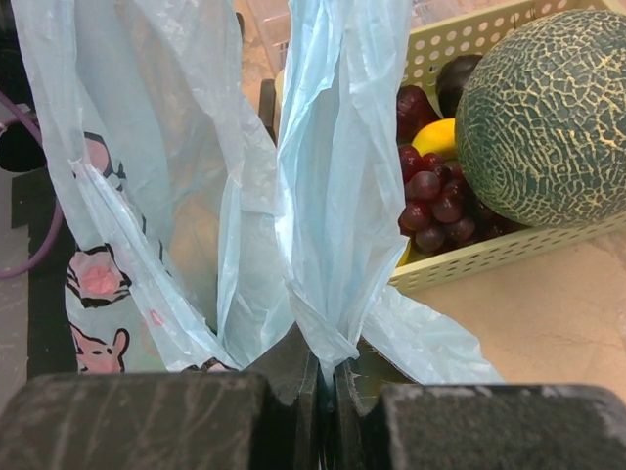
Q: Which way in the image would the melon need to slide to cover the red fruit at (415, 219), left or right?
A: Left.
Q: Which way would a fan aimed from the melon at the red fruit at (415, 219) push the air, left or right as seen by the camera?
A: Left.
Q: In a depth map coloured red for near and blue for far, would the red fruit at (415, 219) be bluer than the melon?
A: Yes.
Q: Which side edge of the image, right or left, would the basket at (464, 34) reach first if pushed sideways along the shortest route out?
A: Right.
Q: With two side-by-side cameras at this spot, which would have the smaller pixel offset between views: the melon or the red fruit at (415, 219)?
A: The red fruit.
